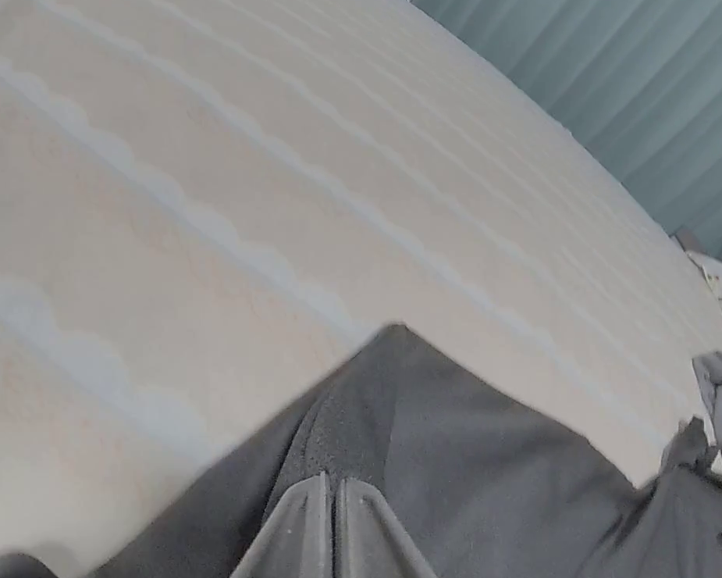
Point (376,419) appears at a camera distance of 13.3cm.
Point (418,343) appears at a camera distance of 17.3cm.
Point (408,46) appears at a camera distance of 53.4cm.
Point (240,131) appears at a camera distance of 20.1cm.
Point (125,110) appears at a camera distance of 16.4cm.
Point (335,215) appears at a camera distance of 20.5cm.
